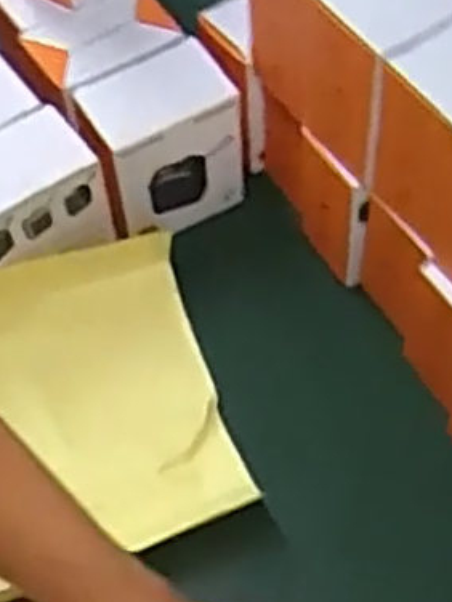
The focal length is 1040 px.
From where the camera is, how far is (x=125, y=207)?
2.498 feet

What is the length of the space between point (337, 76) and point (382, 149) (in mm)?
50

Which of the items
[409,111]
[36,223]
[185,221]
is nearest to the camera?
[409,111]

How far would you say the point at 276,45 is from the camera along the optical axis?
67.0 centimetres

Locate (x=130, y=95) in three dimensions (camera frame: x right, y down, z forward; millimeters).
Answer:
(-64, -138, 731)

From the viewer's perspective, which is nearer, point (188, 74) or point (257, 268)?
point (188, 74)

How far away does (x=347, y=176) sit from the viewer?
2.285 feet

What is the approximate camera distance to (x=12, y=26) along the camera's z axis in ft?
2.619

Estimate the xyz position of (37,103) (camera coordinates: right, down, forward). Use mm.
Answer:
(-128, -134, 740)

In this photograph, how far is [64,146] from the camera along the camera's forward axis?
2.351 ft

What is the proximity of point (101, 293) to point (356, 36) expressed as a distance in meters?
0.260

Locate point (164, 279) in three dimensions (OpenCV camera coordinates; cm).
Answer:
(-4.5, -1.5, 76.6)

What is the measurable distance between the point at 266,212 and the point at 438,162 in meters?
0.260

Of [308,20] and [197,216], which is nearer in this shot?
[308,20]

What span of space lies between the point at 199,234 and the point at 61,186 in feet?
0.546

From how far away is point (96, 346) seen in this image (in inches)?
29.29

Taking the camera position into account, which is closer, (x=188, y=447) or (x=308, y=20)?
(x=308, y=20)

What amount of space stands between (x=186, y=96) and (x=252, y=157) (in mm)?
130

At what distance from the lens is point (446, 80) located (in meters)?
0.581

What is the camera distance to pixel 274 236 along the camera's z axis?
0.829 m

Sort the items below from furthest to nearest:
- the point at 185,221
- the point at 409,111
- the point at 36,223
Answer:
the point at 185,221, the point at 36,223, the point at 409,111

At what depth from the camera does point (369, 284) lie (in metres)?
0.766

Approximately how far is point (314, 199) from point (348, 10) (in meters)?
0.172
